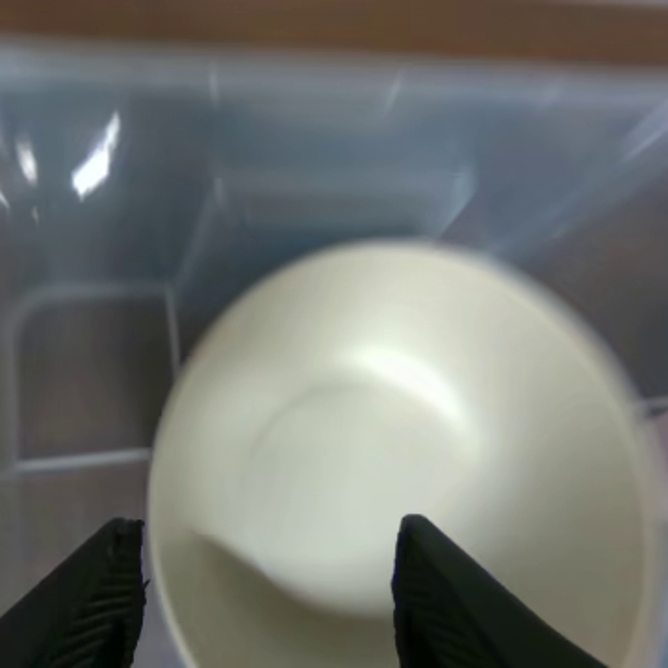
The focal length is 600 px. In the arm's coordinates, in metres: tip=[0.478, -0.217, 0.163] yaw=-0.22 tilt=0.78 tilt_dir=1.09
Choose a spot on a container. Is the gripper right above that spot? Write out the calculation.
Container: pixel (62, 188)
Spot straight below the gripper: (175, 531)
Error right in the image ≈ -0.040 m
Error up in the image ≈ 0.097 m
Image right, in the arm's axes = (cos(yaw), sin(yaw)) = (cos(-0.22), sin(-0.22)) = (0.976, -0.218)
Image up, in the arm's axes = (-sin(yaw), cos(yaw)) = (0.218, 0.976)
Move = error right · image right + error up · image up = -0.040 · (0.976, -0.218) + 0.097 · (0.218, 0.976) = (-0.018, 0.103) m
New position = tip + move = (0.478, -0.217) + (-0.018, 0.103) = (0.460, -0.114) m
Distance to move = √((-0.018)² + 0.103²) = 0.105 m
Lined up (within 0.02 m)? 0.105 ≥ 0.02, so no
